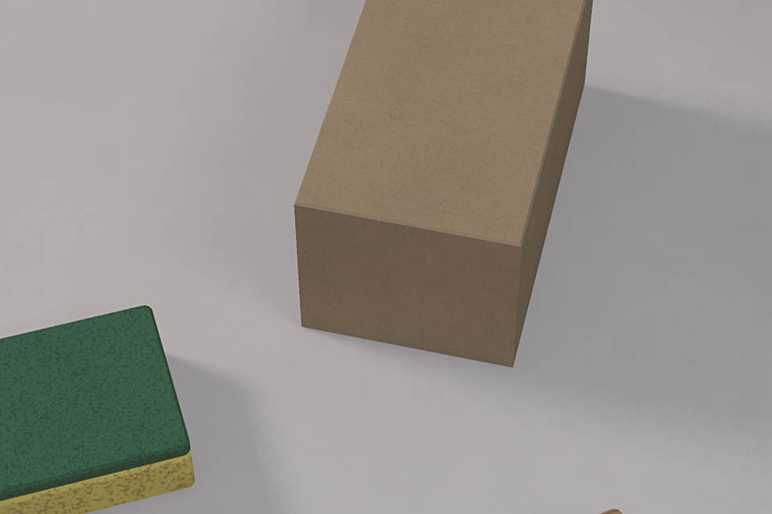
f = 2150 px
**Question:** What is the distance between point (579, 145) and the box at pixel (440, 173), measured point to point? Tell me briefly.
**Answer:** The direct distance between point (579, 145) and the box at pixel (440, 173) works out to 4.4 inches.

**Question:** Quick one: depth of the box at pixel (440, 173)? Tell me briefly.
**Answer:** From the lens, the box at pixel (440, 173) is about 27.5 inches away.

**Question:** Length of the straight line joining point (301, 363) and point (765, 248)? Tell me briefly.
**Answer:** The vector from point (301, 363) to point (765, 248) has a length of 6.7 inches.

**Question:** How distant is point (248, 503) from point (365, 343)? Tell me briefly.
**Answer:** The vector from point (365, 343) to point (248, 503) has a length of 2.9 inches.

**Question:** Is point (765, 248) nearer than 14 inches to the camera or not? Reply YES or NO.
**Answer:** NO.

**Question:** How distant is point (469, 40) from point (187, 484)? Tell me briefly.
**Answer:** From point (187, 484) to point (469, 40) it is 7.0 inches.

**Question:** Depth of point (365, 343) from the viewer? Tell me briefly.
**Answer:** Point (365, 343) appears at a camera distance of 29.1 inches.

